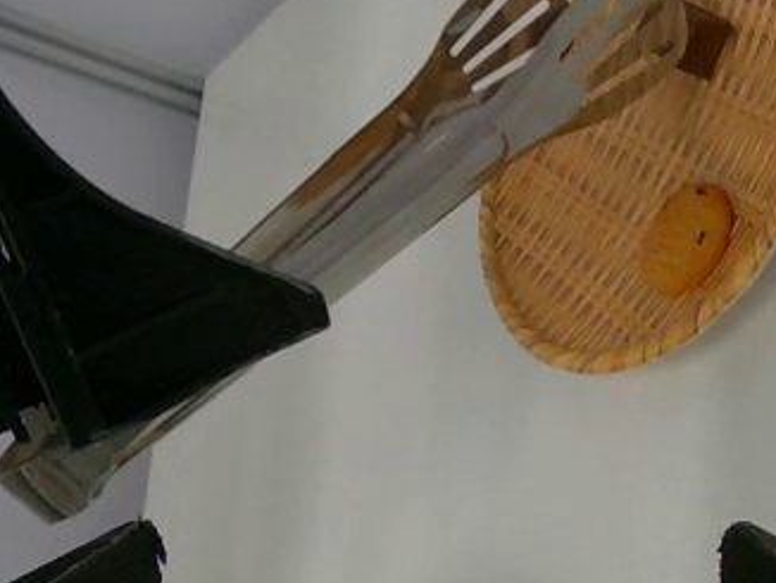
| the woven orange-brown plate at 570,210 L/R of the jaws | right |
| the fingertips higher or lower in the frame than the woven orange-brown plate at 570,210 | lower |
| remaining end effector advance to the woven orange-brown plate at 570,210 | 239 millimeters |
